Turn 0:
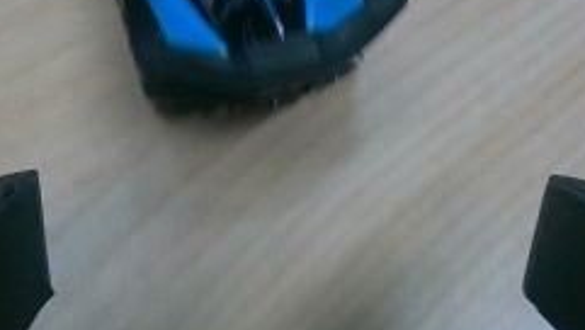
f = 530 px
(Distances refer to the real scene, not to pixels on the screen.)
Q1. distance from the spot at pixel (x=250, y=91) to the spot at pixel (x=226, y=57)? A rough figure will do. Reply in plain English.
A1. The distance from the spot at pixel (x=250, y=91) to the spot at pixel (x=226, y=57) is 10 mm.

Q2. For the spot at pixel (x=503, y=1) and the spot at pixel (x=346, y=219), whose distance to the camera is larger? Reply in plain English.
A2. Between the spot at pixel (x=503, y=1) and the spot at pixel (x=346, y=219), the object deeper in the scene is the spot at pixel (x=503, y=1).

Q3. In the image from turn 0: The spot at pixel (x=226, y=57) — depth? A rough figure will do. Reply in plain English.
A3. Looking through the camera, the spot at pixel (x=226, y=57) is about 123 mm away.

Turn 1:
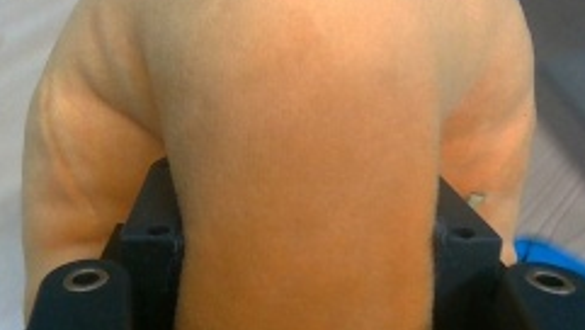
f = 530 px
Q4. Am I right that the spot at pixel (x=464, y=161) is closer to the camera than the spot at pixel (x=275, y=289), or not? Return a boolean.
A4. false

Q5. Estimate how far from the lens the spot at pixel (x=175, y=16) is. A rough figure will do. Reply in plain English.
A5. From where the picture was taken, the spot at pixel (x=175, y=16) is about 81 mm away.

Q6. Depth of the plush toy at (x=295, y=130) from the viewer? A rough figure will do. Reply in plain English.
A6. In camera coordinates, the plush toy at (x=295, y=130) has a depth of 73 mm.

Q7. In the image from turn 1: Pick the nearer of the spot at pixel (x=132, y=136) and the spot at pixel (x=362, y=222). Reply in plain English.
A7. Looking at the spot at pixel (x=132, y=136) and the spot at pixel (x=362, y=222), the camera sits closer to the spot at pixel (x=362, y=222).

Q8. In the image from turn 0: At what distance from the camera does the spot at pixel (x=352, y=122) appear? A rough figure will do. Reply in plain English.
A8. The z-distance from the camera to the spot at pixel (x=352, y=122) is 154 mm.

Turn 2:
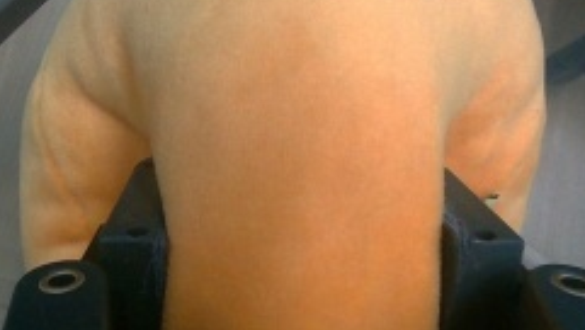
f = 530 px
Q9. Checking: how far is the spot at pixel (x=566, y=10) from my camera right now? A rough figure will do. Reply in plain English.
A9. The distance from the camera to the spot at pixel (x=566, y=10) is 254 mm.

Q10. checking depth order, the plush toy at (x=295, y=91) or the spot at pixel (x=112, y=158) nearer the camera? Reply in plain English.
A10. Measured from the camera, the closer of the plush toy at (x=295, y=91) and the spot at pixel (x=112, y=158) is the plush toy at (x=295, y=91).

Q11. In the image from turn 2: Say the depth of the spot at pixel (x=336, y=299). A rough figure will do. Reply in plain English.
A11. The z-distance from the camera to the spot at pixel (x=336, y=299) is 72 mm.

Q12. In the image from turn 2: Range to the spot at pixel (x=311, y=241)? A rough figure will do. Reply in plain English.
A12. The z-distance from the camera to the spot at pixel (x=311, y=241) is 72 mm.

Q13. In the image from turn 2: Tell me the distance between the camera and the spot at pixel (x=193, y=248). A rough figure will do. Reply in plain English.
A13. The spot at pixel (x=193, y=248) is at a depth of 75 mm.

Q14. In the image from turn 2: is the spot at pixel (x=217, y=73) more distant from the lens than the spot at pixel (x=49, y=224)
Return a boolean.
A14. false

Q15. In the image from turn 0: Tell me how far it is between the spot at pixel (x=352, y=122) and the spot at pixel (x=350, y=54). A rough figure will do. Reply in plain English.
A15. The direct distance between the spot at pixel (x=352, y=122) and the spot at pixel (x=350, y=54) works out to 29 mm.

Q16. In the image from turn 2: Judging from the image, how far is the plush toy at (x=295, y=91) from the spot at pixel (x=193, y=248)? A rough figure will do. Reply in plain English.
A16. A straight line from the plush toy at (x=295, y=91) to the spot at pixel (x=193, y=248) would be 27 mm long.

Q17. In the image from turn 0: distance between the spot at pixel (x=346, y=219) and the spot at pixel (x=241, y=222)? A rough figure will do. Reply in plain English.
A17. The segment joining the spot at pixel (x=346, y=219) and the spot at pixel (x=241, y=222) has a length of 27 mm.

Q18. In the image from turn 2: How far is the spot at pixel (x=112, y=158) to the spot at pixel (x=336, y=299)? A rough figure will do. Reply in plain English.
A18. The real-world distance between the spot at pixel (x=112, y=158) and the spot at pixel (x=336, y=299) is approximately 52 mm.

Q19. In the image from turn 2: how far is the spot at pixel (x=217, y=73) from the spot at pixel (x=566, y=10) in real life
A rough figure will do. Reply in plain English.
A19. A straight line from the spot at pixel (x=566, y=10) to the spot at pixel (x=217, y=73) would be 231 mm long.

